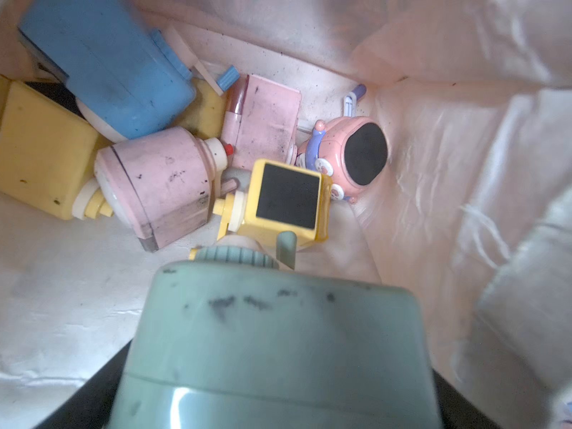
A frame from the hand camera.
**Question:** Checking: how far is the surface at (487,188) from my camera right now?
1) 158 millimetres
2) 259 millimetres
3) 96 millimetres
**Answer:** 3)

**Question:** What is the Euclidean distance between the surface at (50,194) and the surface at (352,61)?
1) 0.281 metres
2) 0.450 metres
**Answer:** 1)

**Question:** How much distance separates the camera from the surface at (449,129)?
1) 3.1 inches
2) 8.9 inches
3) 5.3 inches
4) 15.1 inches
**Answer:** 3)

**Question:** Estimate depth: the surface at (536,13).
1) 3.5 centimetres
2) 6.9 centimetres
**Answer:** 2)

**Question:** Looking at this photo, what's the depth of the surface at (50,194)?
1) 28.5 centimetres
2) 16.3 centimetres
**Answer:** 2)

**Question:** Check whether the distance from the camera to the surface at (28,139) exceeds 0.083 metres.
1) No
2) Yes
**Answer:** 2)

